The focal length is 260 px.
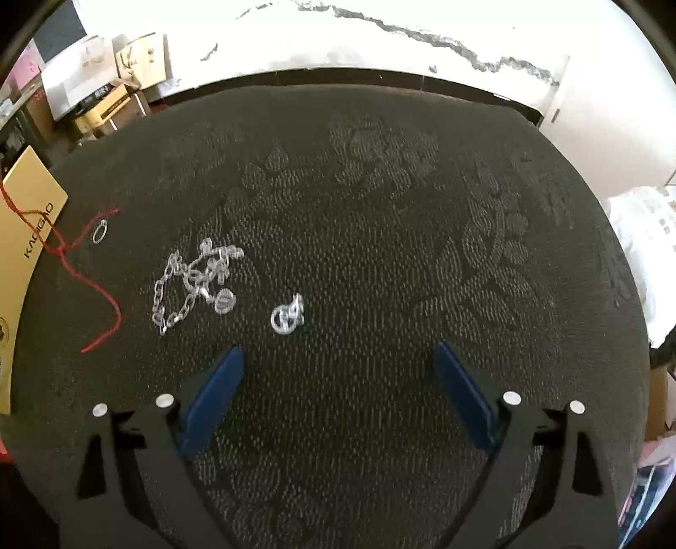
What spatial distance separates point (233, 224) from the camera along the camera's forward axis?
149mm

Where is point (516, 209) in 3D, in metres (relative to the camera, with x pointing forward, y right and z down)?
(0.158, 0.134, -0.051)

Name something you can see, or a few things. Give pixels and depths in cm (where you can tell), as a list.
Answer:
- silver ring [286,317]
- cord [99,287]
- dark patterned cloth [380,211]: 15.2 cm
- silver chain bracelet [192,283]
- small ring [99,231]

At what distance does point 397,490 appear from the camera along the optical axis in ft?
0.284

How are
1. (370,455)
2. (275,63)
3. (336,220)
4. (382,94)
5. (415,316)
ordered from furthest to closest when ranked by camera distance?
(275,63) > (382,94) > (336,220) > (415,316) > (370,455)

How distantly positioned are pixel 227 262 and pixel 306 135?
0.124 m

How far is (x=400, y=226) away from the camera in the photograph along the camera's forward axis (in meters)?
0.148

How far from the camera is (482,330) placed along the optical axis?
0.394ft

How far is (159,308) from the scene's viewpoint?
124 millimetres

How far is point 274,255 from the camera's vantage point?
0.139 meters

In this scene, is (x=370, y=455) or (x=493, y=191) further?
(x=493, y=191)

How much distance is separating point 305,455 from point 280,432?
0.052 ft

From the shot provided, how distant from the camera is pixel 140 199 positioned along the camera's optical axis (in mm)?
165

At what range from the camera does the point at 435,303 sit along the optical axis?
0.417ft

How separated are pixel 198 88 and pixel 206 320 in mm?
1683

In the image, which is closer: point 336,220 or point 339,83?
point 336,220

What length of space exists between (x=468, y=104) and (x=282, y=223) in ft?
0.911

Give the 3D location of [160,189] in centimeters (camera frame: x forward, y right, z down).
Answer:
(16.8, -14.8, -7.2)
